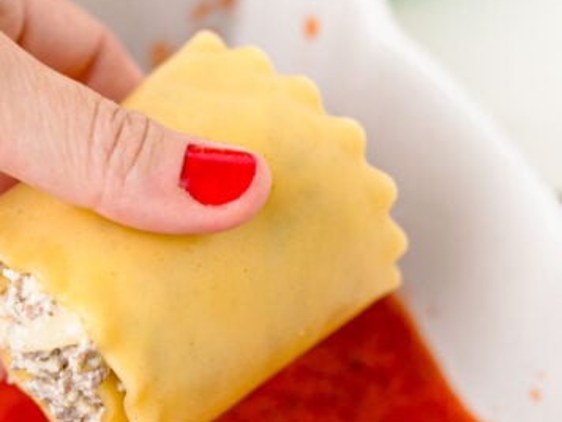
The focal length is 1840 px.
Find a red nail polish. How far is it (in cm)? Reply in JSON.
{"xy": [217, 174], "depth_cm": 27.4}
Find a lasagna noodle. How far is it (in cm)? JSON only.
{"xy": [182, 293], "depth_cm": 28.5}
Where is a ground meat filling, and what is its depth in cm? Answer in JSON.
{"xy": [33, 340], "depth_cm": 28.4}
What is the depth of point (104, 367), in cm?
28.6
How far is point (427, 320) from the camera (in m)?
0.35
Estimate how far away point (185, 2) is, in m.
0.38
